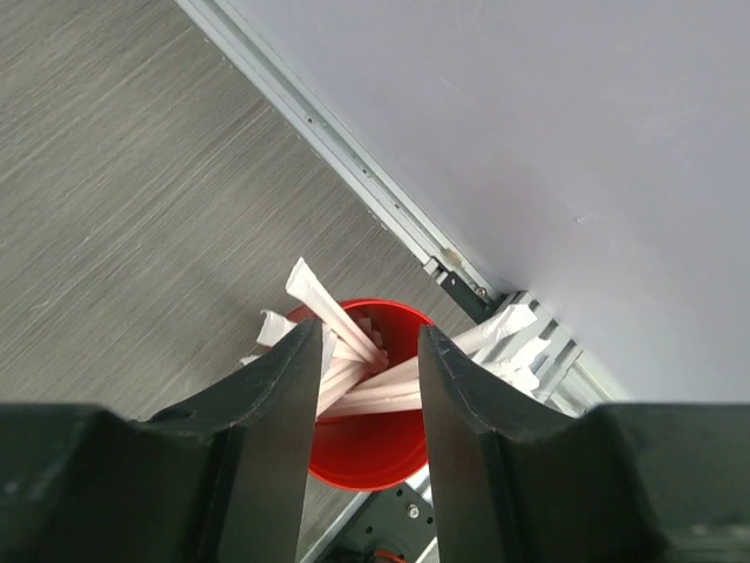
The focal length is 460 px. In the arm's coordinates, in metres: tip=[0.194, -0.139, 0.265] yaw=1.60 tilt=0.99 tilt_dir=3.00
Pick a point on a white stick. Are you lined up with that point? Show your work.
White stick: pixel (342, 327)
Going straight down, the gripper lands at: (300, 327)
Gap right in the picture ≈ 0.011 m
Gap up in the picture ≈ 0.002 m
Picture right, in the arm's axes = (cos(yaw), sin(yaw)) = (cos(1.60), sin(1.60)) = (-0.029, 1.000)
Picture up, in the arm's axes = (-sin(yaw), cos(yaw)) = (-1.000, -0.029)
Move = gap right × picture right + gap up × picture up = 0.011 × (-0.029, 1.000) + 0.002 × (-1.000, -0.029) = (-0.002, 0.011) m
Goal = tip + move = (0.194, -0.139) + (-0.002, 0.011) = (0.192, -0.128) m
Length of the move = √((-0.002)² + 0.011²) = 0.011 m
Lined up (within 0.02 m)? 0.011 < 0.02, so yes
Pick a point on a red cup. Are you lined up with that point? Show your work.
Red cup: pixel (366, 452)
Going straight down, the gripper lands at: (300, 327)
Gap right in the picture ≈ 0.034 m
Gap up in the picture ≈ -0.078 m
Picture right, in the arm's axes = (cos(yaw), sin(yaw)) = (cos(1.60), sin(1.60)) = (-0.029, 1.000)
Picture up, in the arm's axes = (-sin(yaw), cos(yaw)) = (-1.000, -0.029)
Move = gap right × picture right + gap up × picture up = 0.034 × (-0.029, 1.000) + (-0.078) × (-1.000, -0.029) = (0.077, 0.036) m
Goal = tip + move = (0.194, -0.139) + (0.077, 0.036) = (0.271, -0.103) m
Length of the move = √(0.077² + 0.036²) = 0.085 m
Lined up (within 0.02 m)? 0.085 ≥ 0.02, so no
